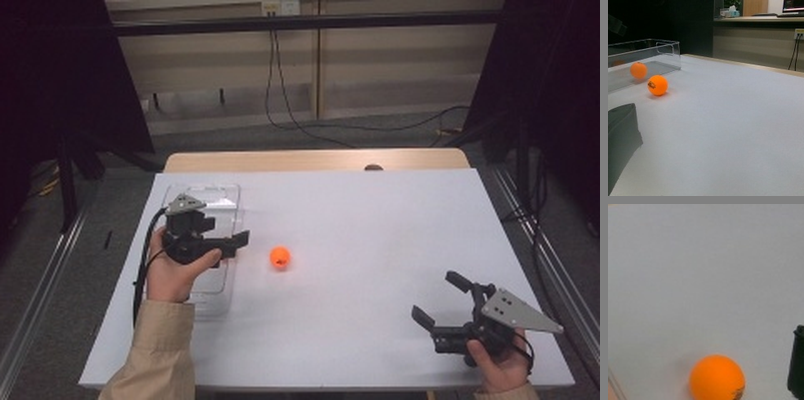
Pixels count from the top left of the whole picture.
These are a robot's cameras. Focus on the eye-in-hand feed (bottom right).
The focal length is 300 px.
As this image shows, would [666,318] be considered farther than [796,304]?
No

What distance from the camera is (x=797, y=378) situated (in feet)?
0.31

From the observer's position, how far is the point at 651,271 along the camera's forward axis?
30.7 centimetres

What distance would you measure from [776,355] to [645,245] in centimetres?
17.8

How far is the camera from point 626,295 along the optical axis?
0.28 metres

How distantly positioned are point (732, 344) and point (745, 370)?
0.089ft

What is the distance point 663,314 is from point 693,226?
155 mm

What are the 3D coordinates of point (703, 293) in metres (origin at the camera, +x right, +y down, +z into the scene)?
(-0.004, -0.008, 0.310)

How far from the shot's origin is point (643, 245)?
1.083 feet

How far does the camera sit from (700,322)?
283mm

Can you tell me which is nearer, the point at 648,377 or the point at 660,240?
the point at 648,377

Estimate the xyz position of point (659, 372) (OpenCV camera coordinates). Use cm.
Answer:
(-3.7, 5.6, 23.3)

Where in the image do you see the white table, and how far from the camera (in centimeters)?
(738, 256), 37.2 centimeters

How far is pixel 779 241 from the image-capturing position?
0.42 m

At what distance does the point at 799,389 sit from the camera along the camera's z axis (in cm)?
9.5

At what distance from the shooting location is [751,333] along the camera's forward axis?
29.5 centimetres

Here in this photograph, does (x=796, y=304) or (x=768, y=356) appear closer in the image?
(x=768, y=356)

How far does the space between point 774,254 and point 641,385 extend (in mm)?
253
